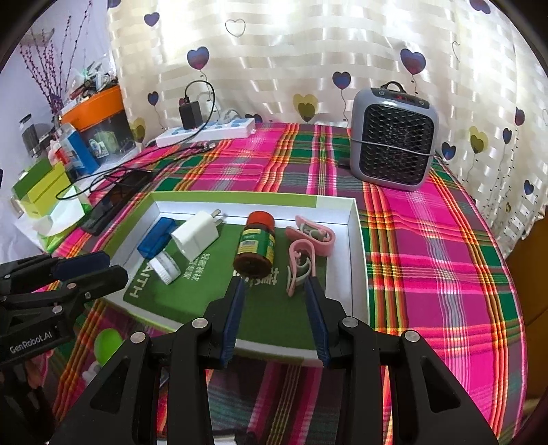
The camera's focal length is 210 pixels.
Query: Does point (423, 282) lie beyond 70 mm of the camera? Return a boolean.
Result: True
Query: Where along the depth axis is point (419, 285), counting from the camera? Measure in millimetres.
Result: 153 mm.
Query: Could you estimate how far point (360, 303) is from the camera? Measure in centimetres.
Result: 13.1 cm.
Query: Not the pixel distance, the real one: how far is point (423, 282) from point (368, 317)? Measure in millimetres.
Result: 93 mm.
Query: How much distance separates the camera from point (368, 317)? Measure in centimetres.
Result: 11.0 cm.
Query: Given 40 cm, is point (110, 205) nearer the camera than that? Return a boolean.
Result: True
